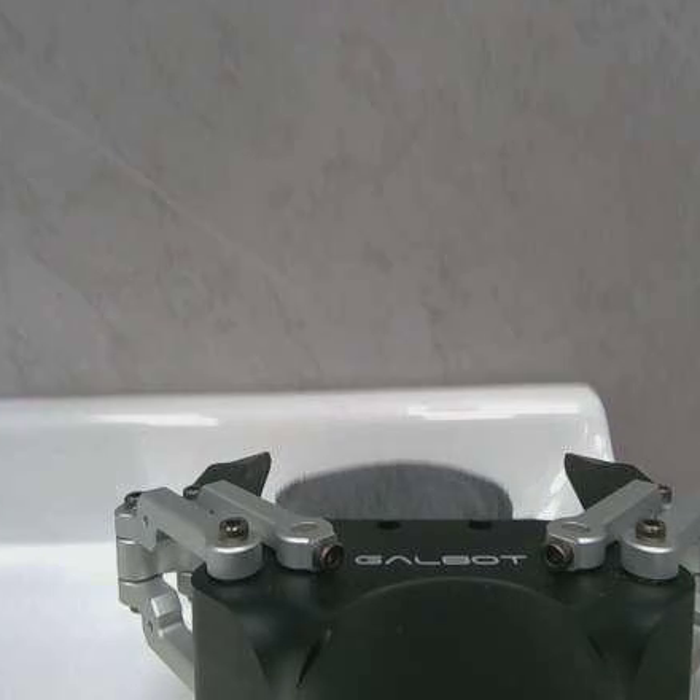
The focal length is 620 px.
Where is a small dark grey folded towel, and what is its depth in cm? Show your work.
Pixel: (393, 490)
Opposite edges: (282, 489), (505, 491)
Span in pixels = √((505 - 282)² + (491 - 489)²) = 223 px
Real span ≈ 10.2 cm
Distance = focal length · real span / span in pixels = 620 · 10.2 / 223 = 28.4 cm
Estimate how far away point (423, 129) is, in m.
0.268
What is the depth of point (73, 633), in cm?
25.9
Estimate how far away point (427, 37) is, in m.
0.256
